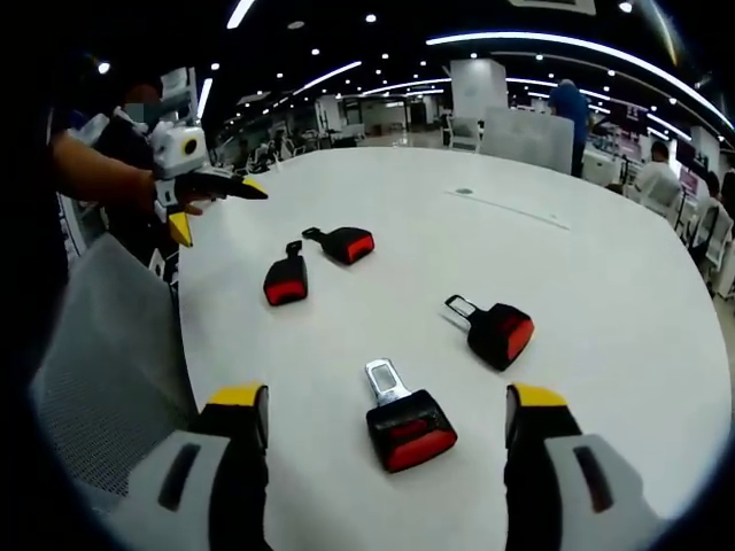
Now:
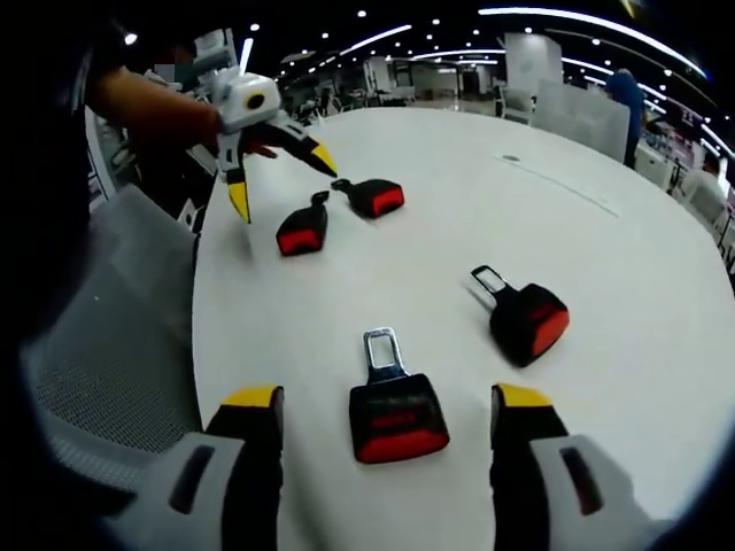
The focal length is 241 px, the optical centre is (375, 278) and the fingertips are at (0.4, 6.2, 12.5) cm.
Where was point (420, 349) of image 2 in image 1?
[415, 372]
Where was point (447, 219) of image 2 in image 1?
[414, 258]
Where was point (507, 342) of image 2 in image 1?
[485, 353]
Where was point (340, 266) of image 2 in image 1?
[327, 311]
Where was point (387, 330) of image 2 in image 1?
[384, 360]
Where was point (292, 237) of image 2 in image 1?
[277, 288]
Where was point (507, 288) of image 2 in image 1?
[477, 311]
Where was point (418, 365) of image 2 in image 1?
[416, 385]
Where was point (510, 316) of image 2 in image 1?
[484, 332]
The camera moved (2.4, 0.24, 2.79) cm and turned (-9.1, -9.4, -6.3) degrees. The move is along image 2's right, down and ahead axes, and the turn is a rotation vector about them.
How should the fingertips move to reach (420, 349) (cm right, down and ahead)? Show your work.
Match in image 1: (415, 372)
Lens distortion: small
Corrected for the turn = (415, 372) rotated by (9.1, 9.4, 6.3) degrees = (445, 339)
Disparity in x = 445 − 420 = 25 px
Pixels from centre = 445 − 375 = 70 px
Depth = (focal length × move right − pixels from centre × move ahead) ÷ disparity = (241 × 2.4 − 70 × 2.79) ÷ 25 = (578.4 − 195.3) ÷ 25 = 383.1 ÷ 25 = 15.3 cm
Right of the camera ≈ 3.0 cm
Down from the camera ≈ 4.7 cm
From the fingertips = (right, down, depth) − fingertips = (3.0, 4.7, 15.3) − (0.4, 6.2, 12.5) = (2.6, -1.5, 2.8) cm
If I closed now, would that point be between the fingertips? no
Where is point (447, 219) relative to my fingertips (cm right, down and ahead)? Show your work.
Match in image 1: (414, 258)
Lens distortion: too large to triangulate
Depth by eye ≈ 26.4 cm
Right of the camera ≈ 8.2 cm
Down from the camera ≈ -6.7 cm
From the fingertips = (right, down, depth) − fingertips = (8.2, -6.7, 26.4) − (0.4, 6.2, 12.5) = (7.8, -12.9, 13.9) cm
If I closed now, would that point be between the fingertips? no
